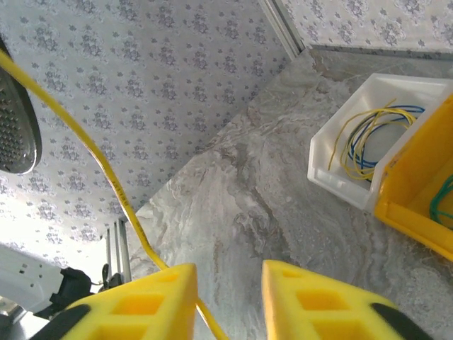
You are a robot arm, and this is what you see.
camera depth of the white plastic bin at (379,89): 16.0 inches
